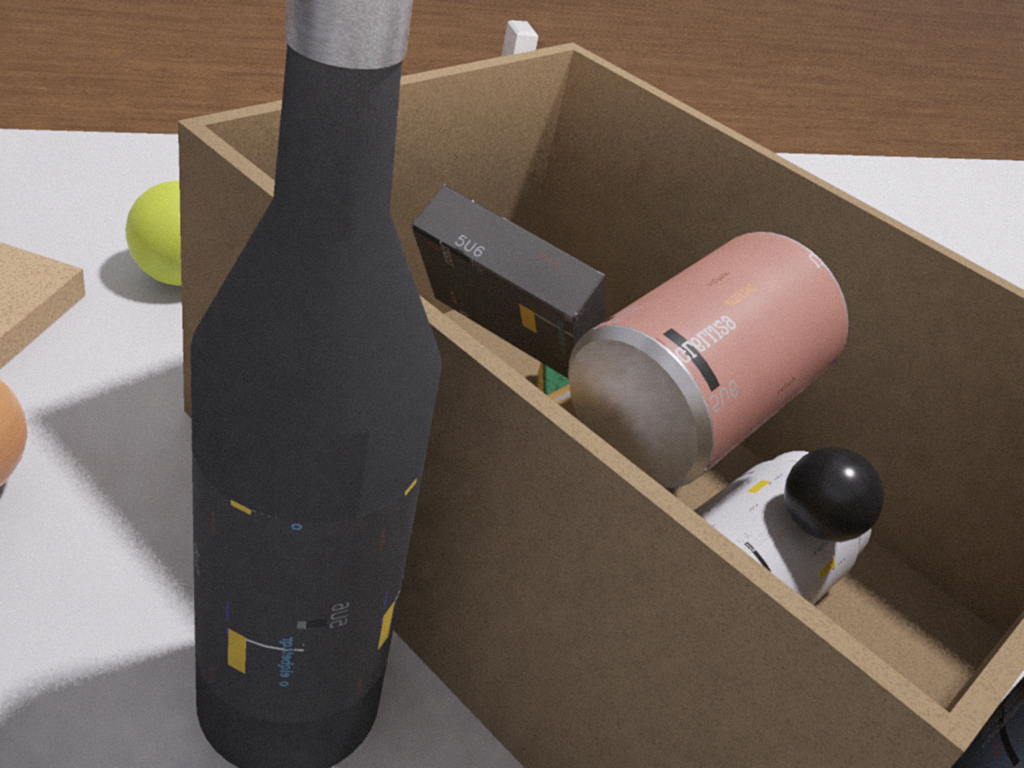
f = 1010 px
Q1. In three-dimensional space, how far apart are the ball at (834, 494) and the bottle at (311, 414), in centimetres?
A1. 24.9 cm

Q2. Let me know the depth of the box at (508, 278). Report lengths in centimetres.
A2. 44.3 cm

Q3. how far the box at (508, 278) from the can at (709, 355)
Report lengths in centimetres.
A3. 10.1 cm

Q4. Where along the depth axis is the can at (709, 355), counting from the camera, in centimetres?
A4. 38.8 cm

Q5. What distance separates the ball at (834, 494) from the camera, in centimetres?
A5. 43.2 cm

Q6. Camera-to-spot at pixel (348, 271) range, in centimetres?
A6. 27.2 cm

